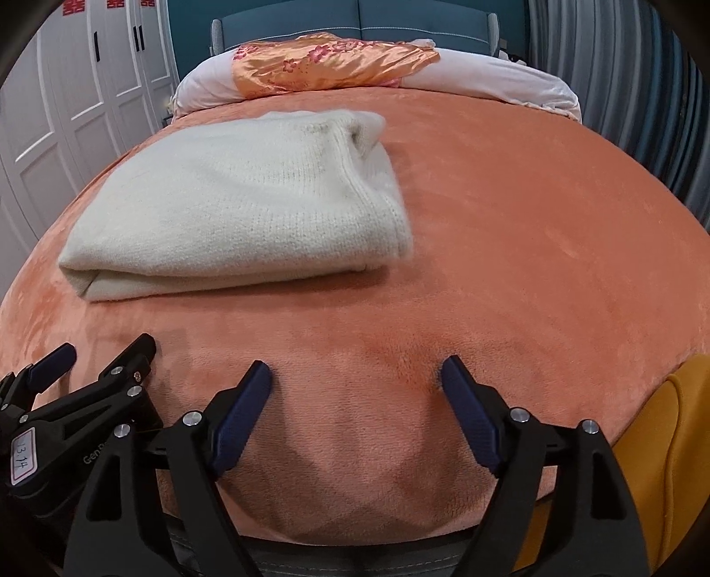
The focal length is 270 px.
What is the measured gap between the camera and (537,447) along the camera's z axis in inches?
2.17

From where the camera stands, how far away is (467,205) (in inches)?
7.89

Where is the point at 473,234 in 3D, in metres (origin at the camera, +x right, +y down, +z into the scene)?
(0.079, -0.037, 0.175)

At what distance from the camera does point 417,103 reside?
49.3 centimetres

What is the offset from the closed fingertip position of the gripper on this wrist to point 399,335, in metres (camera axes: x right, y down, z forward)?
(0.019, -0.014, 0.000)

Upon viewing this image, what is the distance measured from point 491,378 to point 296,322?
3.93 inches

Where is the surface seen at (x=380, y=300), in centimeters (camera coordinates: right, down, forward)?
(1.1, 0.6, 14.2)

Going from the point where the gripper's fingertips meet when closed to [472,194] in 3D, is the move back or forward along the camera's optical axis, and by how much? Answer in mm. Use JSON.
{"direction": "forward", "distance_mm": 83}

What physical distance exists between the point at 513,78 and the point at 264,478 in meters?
1.16

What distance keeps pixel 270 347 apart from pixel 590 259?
0.23m

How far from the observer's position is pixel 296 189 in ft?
0.44

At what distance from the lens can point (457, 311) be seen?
0.14 meters

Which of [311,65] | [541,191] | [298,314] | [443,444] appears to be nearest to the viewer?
[443,444]

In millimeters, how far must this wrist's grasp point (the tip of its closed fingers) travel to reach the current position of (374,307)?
30

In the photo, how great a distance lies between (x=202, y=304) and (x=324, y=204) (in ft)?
0.31

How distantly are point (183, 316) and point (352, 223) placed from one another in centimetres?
11.5

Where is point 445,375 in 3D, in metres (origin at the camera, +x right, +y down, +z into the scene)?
(0.037, 0.037, 0.108)

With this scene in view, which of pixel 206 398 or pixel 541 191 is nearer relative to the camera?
pixel 206 398

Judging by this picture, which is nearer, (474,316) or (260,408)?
(260,408)

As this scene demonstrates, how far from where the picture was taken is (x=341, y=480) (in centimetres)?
8.8

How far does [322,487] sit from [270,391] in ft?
0.16

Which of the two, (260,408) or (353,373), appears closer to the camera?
(260,408)

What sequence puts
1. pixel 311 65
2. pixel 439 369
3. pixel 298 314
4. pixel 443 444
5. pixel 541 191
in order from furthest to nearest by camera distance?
pixel 311 65 > pixel 541 191 > pixel 298 314 > pixel 439 369 > pixel 443 444

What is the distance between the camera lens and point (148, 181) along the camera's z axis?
137 millimetres

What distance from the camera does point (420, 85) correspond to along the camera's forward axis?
700mm

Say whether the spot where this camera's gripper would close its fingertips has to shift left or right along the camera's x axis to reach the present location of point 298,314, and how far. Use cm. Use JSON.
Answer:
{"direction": "left", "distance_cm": 3.2}

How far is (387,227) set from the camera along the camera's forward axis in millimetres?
112
